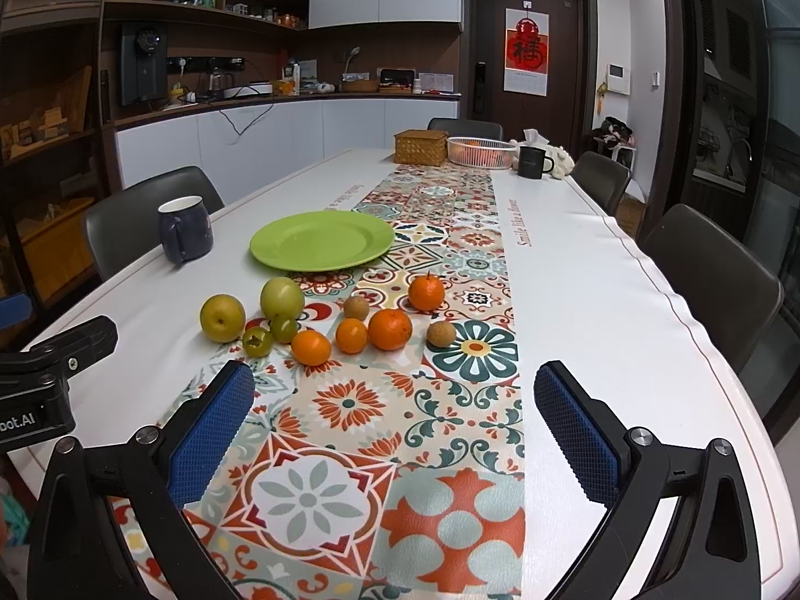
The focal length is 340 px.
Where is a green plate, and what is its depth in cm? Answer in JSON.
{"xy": [325, 240], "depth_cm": 53.0}
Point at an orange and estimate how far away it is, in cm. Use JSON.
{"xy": [390, 328], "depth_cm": 30.3}
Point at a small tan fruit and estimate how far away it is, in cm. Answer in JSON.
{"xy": [439, 333], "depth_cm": 31.2}
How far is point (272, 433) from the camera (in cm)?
22.5
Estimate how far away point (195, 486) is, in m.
0.062
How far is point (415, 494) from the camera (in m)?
0.186
